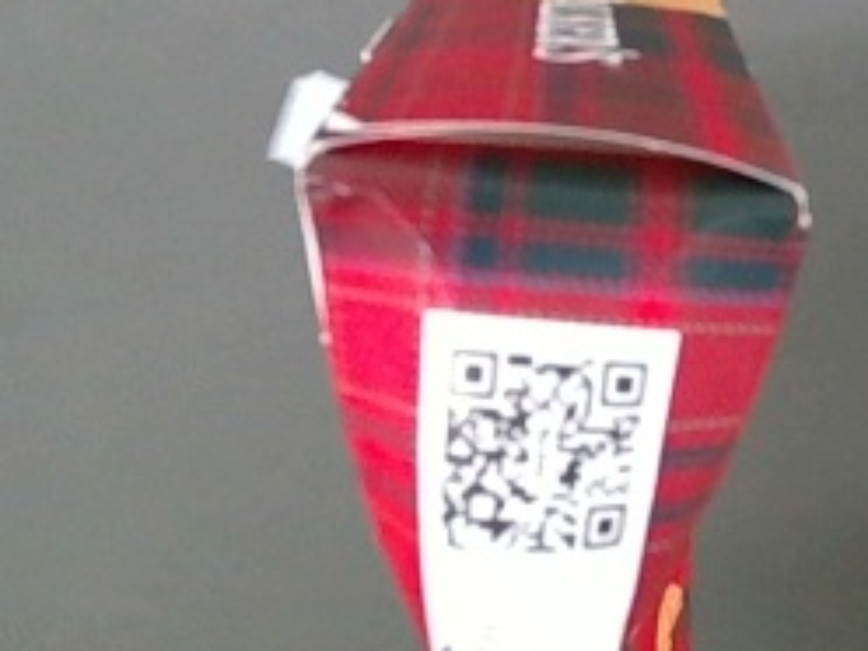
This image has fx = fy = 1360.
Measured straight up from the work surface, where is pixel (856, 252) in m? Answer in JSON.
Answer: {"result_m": 0.000}
